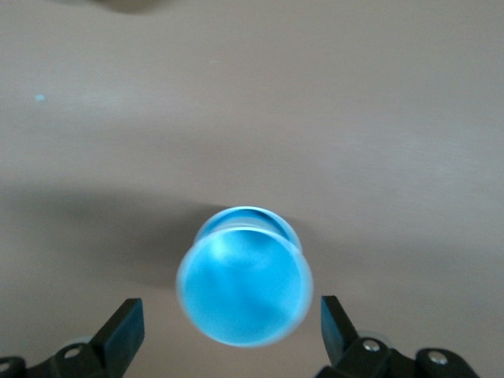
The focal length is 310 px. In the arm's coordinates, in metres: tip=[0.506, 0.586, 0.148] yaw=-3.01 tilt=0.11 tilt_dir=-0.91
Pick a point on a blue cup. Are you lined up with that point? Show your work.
Blue cup: pixel (246, 283)
Spot straight below the gripper: (248, 251)
Error right in the image: about -0.003 m
Error up in the image: about -0.028 m
Image right, in the arm's axes = (cos(yaw), sin(yaw)) = (cos(-3.01), sin(-3.01)) = (-0.991, -0.131)
Image up, in the arm's axes = (-sin(yaw), cos(yaw)) = (0.131, -0.991)
Move = error right * image right + error up * image up = -0.003 * (-0.991, -0.131) + (-0.028) * (0.131, -0.991) = (-0.001, 0.028) m
Target = tip + move = (0.506, 0.586) + (-0.001, 0.028) = (0.505, 0.614) m
Distance to move = sqrt((-0.001)^2 + 0.028^2) = 0.028 m
Lined up (within 0.02 m)? 0.028 >= 0.02, so no
